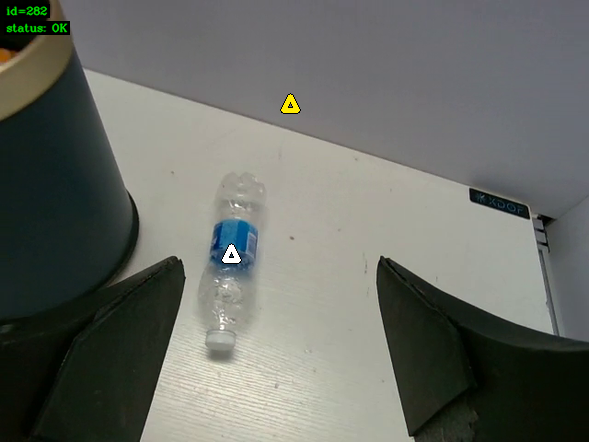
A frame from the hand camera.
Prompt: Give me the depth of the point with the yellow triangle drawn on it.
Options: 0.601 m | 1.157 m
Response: 0.601 m

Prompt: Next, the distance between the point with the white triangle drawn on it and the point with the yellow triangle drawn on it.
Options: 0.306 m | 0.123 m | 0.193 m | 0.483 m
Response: 0.306 m

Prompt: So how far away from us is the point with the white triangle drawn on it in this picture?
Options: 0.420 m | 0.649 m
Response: 0.420 m

